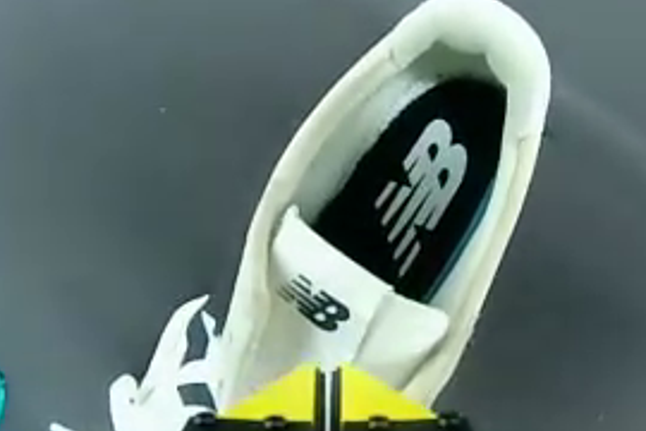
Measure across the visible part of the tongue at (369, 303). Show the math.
Physical span ≈ 4.6 cm
Edge pixels: (276, 294), (436, 310)
Span in pixels = √((436 - 276)² + (310 - 294)²) = 161 px
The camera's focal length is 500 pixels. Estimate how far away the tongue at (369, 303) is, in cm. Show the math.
Depth = focal length · physical span / span in pixels = 500 · 4.6 / 161 = 14.3 cm
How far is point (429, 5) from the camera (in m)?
0.139
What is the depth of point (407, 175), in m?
0.191
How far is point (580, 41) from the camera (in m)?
0.240
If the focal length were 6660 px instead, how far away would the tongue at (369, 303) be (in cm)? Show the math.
Depth = focal length · physical span / span in pixels = 6660 · 4.6 / 161 = 190.3 cm
